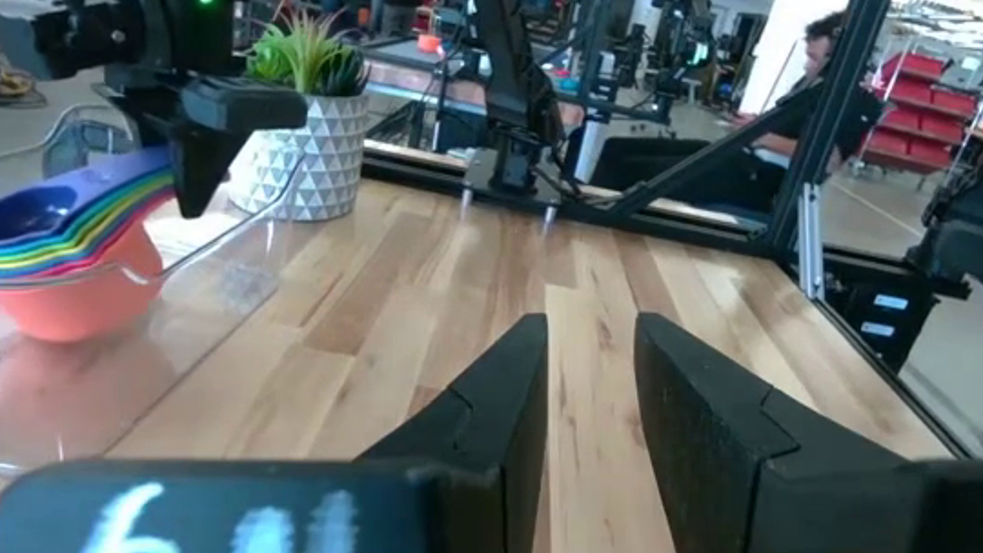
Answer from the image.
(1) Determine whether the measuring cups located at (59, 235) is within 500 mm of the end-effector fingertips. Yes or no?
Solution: Yes.
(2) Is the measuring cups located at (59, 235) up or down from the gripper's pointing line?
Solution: Down.
